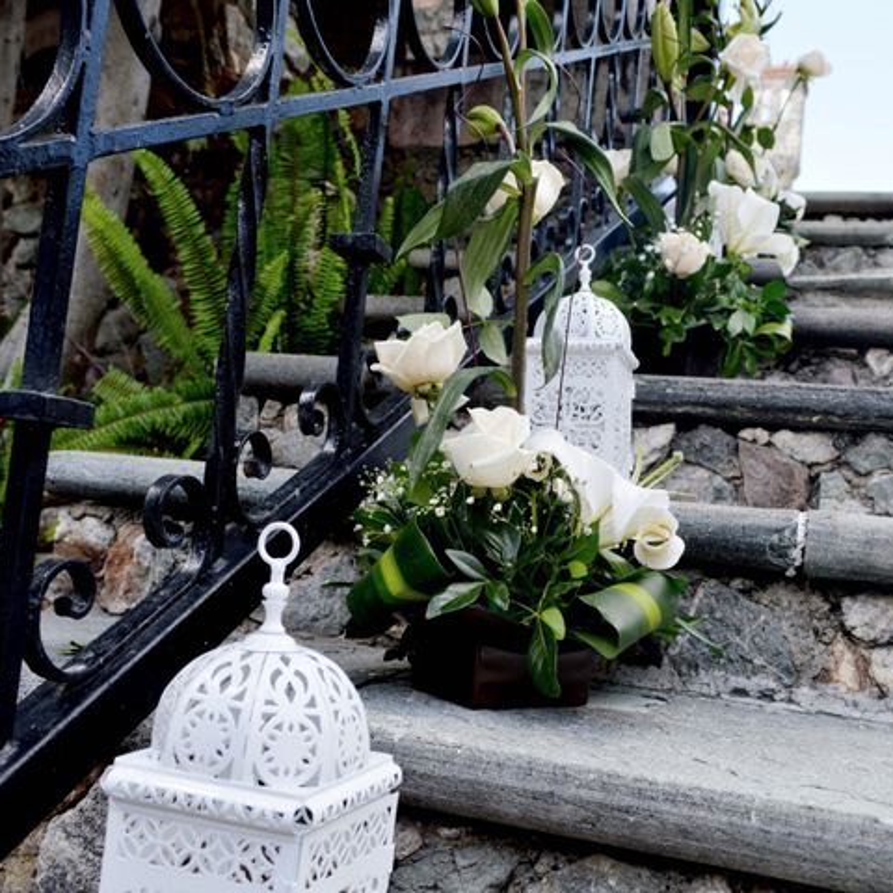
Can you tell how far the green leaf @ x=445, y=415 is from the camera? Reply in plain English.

Estimated at 1.59m.

